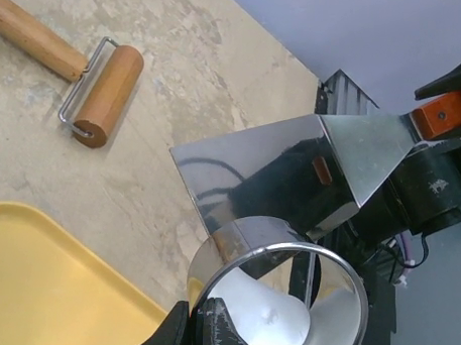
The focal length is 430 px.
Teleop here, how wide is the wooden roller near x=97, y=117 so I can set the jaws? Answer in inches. approx. 1.1 inches
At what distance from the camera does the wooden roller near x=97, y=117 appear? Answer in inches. approx. 13.2 inches
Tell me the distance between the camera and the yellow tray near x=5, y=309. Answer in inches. approx. 10.4 inches
